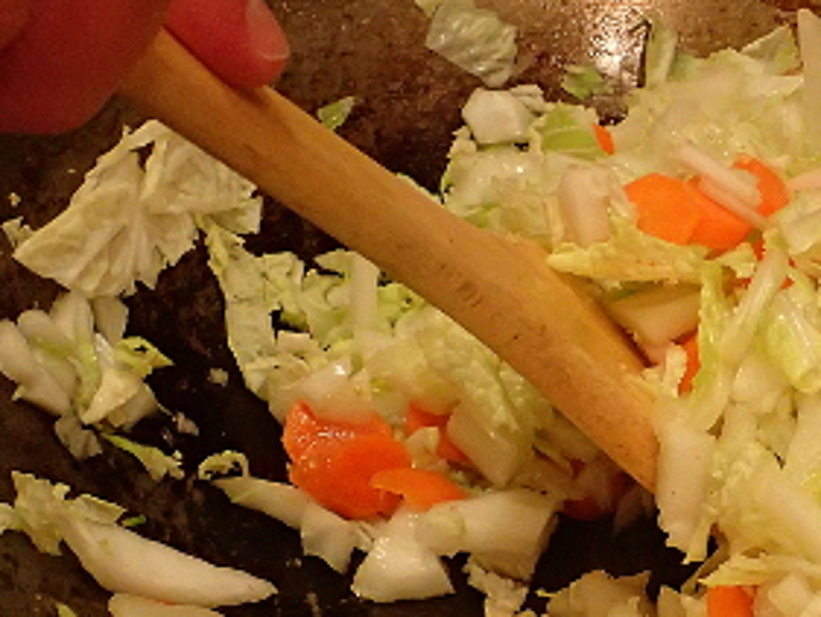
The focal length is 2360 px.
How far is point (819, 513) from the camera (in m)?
0.402
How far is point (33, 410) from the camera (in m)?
0.411
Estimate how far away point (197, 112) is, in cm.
34.7
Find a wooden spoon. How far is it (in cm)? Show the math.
Location: (419, 244)
Opposite edges: (144, 57), (653, 425)
Size in pixels = sqrt((653 - 144)^2 + (425 - 57)^2) = 628 px
Physical size: about 10.5 cm
Depth = focal length * physical size / size in pixels = 2360 * 10.5 / 628 = 39.5 cm
